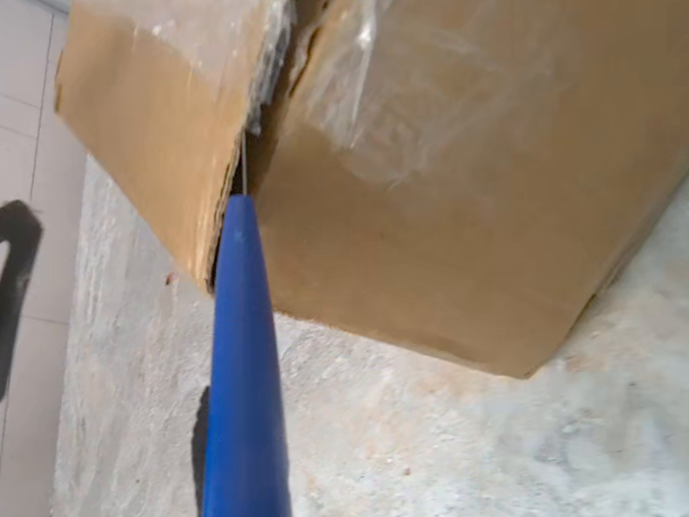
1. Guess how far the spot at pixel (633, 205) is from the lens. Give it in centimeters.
It's about 22.5 centimeters away.
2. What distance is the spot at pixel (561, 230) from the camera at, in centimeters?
21.0 centimeters.
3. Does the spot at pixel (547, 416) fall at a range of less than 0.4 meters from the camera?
Yep
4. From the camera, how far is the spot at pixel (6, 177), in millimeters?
Estimated at 707 millimeters.
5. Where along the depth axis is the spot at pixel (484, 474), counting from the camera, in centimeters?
It's about 25.8 centimeters away.
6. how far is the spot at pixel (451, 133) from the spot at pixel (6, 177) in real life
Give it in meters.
Around 0.704 meters, point to point.
